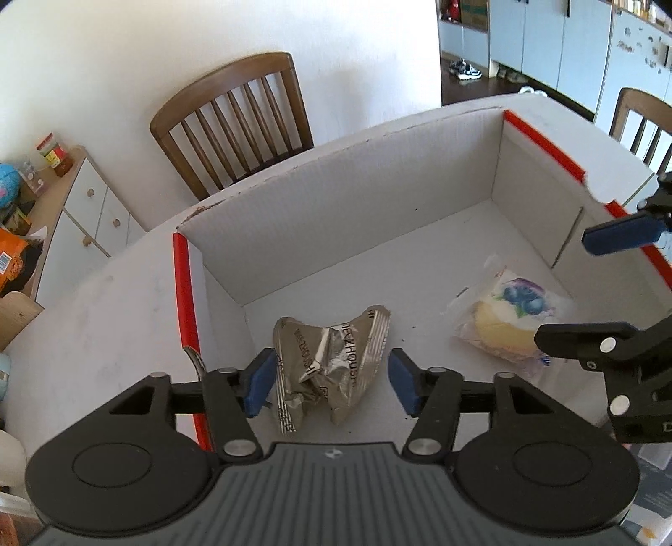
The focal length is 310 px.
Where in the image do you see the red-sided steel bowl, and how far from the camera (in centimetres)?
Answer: Not in this picture
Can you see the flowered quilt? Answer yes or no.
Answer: No
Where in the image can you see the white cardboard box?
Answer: x=356, y=219
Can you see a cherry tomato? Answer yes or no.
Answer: No
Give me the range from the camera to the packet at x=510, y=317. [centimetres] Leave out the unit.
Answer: 18.1
